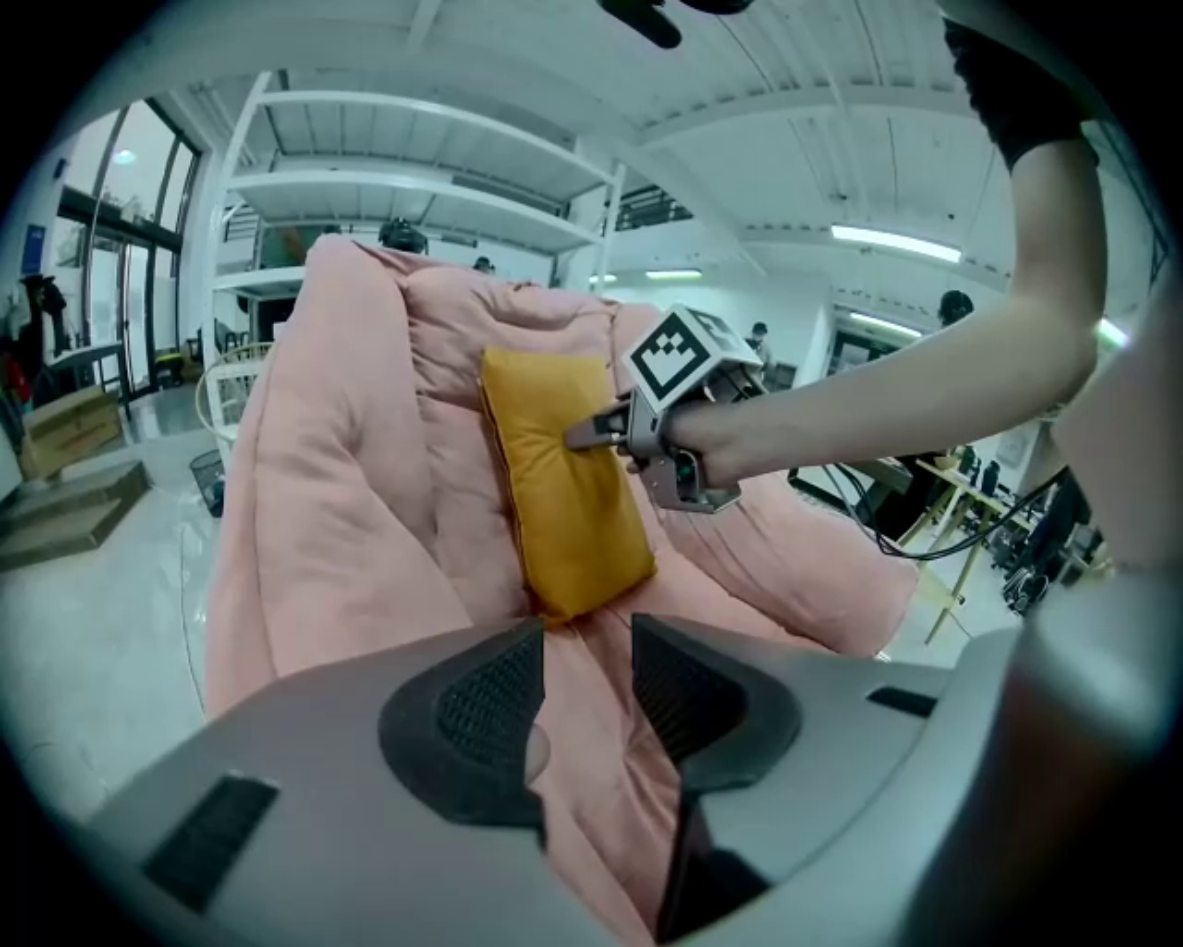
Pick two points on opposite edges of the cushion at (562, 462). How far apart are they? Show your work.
Physical span ~ 32.9 cm
Endpoints: (535, 355), (599, 607)
Apparent span = sqrt((599 - 535)**2 + (607 - 355)**2) = 260 px
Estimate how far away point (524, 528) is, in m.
0.32
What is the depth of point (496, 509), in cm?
34.0
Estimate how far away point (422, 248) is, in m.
0.43
